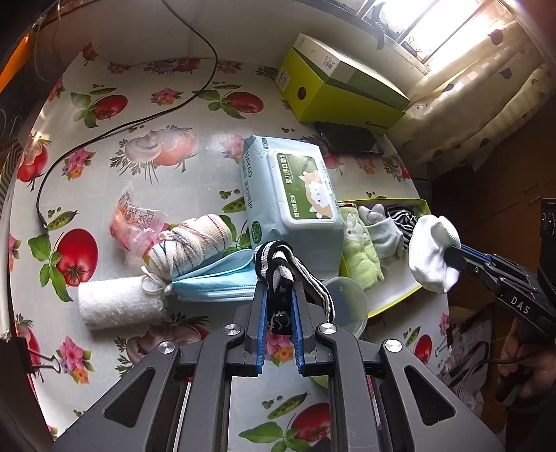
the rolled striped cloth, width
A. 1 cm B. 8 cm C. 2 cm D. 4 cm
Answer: D. 4 cm
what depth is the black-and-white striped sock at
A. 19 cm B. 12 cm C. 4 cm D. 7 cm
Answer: B. 12 cm
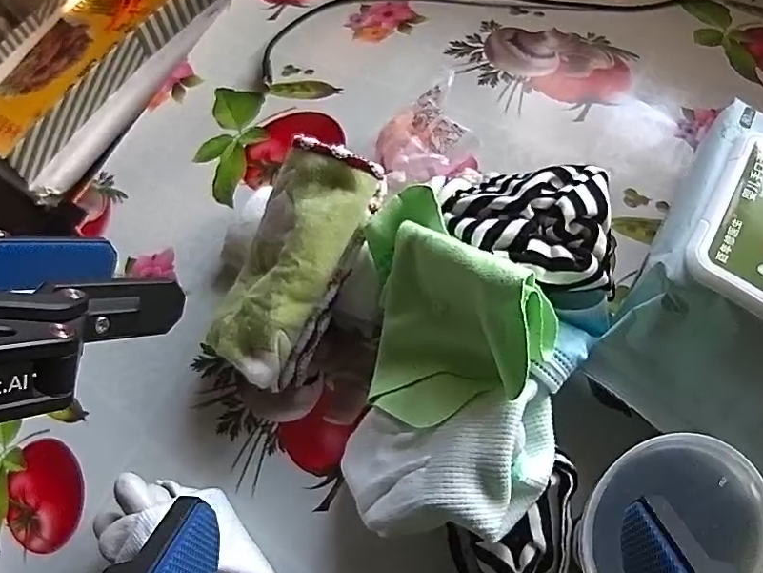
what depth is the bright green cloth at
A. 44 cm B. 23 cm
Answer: B. 23 cm
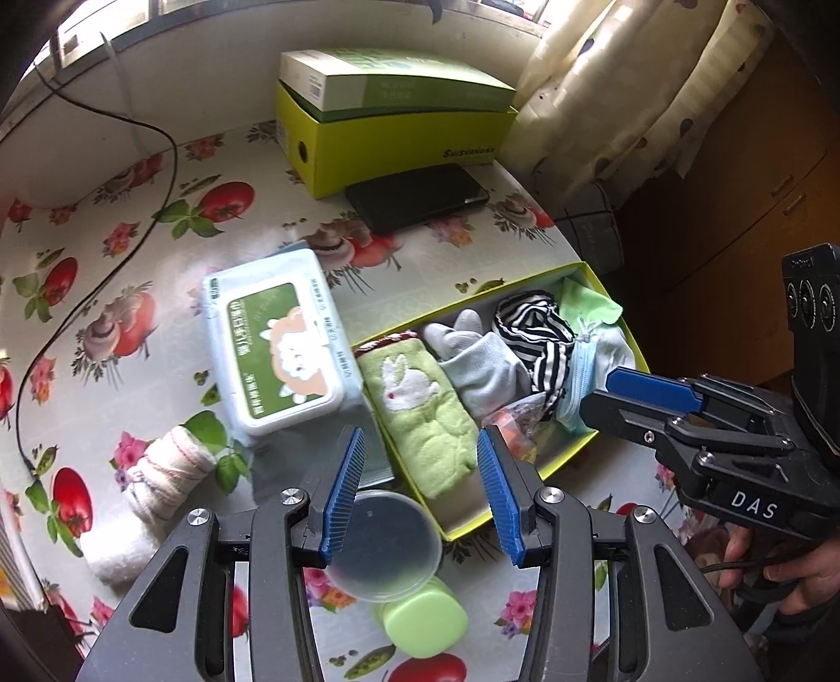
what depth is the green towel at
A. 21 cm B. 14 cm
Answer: A. 21 cm
